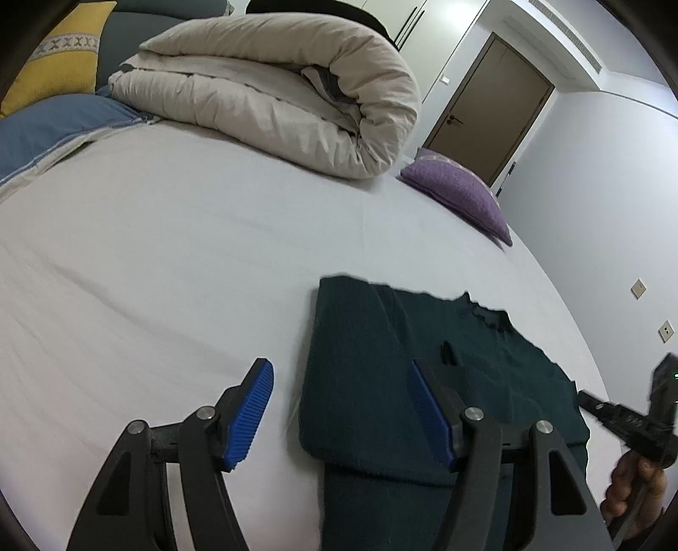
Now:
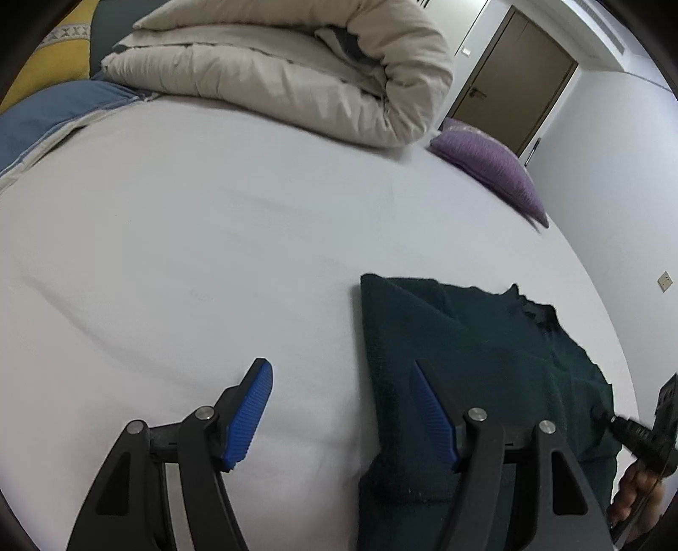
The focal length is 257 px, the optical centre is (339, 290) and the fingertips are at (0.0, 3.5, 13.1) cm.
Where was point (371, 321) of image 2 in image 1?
[328, 320]
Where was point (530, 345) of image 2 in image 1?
[481, 344]
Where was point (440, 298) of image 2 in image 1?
[392, 301]
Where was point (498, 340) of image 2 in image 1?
[447, 334]
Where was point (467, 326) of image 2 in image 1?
[418, 322]
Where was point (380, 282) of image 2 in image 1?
[337, 285]
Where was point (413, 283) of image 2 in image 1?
[367, 287]
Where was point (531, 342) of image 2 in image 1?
[482, 341]
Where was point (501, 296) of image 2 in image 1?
[452, 302]
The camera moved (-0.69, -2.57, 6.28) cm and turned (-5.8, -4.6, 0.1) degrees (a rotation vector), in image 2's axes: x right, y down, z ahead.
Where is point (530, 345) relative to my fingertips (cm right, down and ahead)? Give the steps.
Match in image 1: (481, 344)
Lens distortion: too large to triangulate
Estimated depth ≈ 23.5 cm
Right of the camera ≈ 22.4 cm
Down from the camera ≈ 6.4 cm
Offset = (right, down, depth) - fingertips = (22.4, 6.4, 23.5) - (0.0, 3.5, 13.1) = (22.4, 2.9, 10.4) cm
Would closing now pinch that exact spot? no
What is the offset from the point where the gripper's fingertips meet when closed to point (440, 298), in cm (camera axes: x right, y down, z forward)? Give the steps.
Match in image 1: (392, 301)
Lens distortion: too large to triangulate
Estimated depth ≈ 21.4 cm
Right of the camera ≈ 8.9 cm
Down from the camera ≈ 0.7 cm
Offset = (right, down, depth) - fingertips = (8.9, 0.7, 21.4) - (0.0, 3.5, 13.1) = (8.9, -2.8, 8.3) cm
Would closing now pinch that exact spot? no
